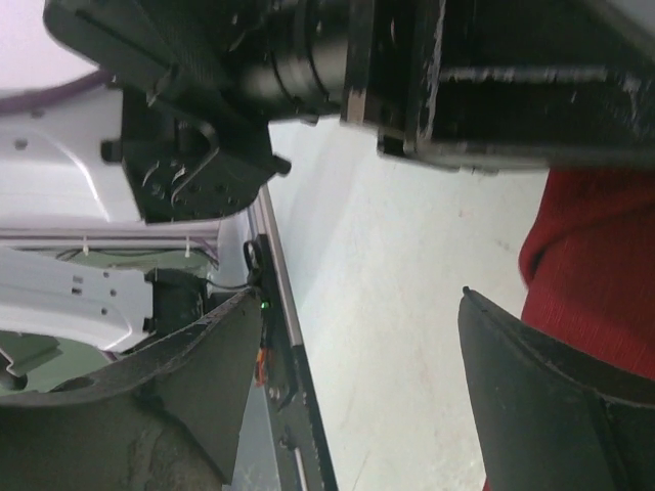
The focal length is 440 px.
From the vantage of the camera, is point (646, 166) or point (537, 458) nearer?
point (537, 458)

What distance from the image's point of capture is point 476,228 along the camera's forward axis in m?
0.208

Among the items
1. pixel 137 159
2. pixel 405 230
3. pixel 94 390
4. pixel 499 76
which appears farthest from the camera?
pixel 405 230

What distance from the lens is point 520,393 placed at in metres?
0.087

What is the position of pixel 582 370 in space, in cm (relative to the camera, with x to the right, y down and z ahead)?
(4.8, 2.3, 7.8)

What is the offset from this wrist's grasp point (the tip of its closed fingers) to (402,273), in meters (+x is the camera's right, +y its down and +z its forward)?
(0.035, 0.000, 0.119)

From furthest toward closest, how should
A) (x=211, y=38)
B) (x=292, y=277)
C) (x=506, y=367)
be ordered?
(x=292, y=277), (x=211, y=38), (x=506, y=367)

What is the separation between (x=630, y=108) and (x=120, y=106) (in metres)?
0.214

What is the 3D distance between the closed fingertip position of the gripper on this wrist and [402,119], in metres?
0.059

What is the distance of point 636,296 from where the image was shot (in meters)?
0.126

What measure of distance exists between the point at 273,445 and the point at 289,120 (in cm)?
40.2

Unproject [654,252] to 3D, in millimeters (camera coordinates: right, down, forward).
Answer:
(97, 2, 122)

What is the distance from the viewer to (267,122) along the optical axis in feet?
0.733

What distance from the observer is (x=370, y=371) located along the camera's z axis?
0.998 feet

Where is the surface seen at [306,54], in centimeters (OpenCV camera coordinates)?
(-0.8, -7.4, 17.1)

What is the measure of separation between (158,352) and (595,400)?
81 mm

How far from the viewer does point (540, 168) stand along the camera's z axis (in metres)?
0.126

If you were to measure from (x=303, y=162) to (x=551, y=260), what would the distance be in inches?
12.19

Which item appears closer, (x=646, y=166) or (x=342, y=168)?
(x=646, y=166)

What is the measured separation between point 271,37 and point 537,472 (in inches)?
6.86

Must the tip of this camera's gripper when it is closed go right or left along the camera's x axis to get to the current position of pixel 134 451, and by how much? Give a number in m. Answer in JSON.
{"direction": "left", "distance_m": 0.040}

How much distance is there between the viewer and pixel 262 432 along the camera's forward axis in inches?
21.71

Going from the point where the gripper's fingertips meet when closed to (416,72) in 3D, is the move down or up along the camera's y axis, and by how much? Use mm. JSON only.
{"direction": "up", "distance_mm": 70}

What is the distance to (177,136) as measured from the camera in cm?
22.1

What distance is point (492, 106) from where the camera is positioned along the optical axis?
0.129 m

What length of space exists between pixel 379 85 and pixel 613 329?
0.105 meters
